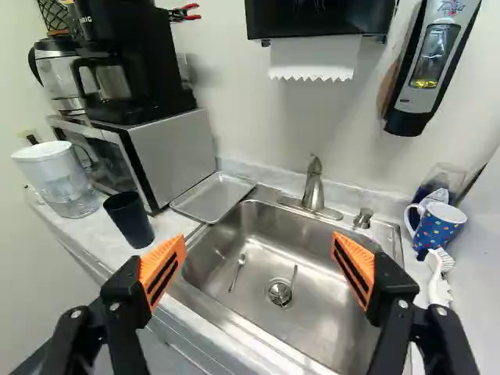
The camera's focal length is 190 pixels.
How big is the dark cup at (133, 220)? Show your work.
Physical span ~ 17.0 cm
Edges: (117, 195), (148, 243)
Apparent span = sqrt((148 - 117)**2 + (243 - 195)**2) = 57 px
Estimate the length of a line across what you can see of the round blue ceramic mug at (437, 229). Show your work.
Physical span ~ 12.2 cm
Edges: (431, 203), (441, 246)
Apparent span = sqrt((441 - 431)**2 + (246 - 203)**2) = 44 px
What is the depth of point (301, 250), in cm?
76.8
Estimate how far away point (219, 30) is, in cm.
63.9
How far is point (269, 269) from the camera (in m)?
0.750
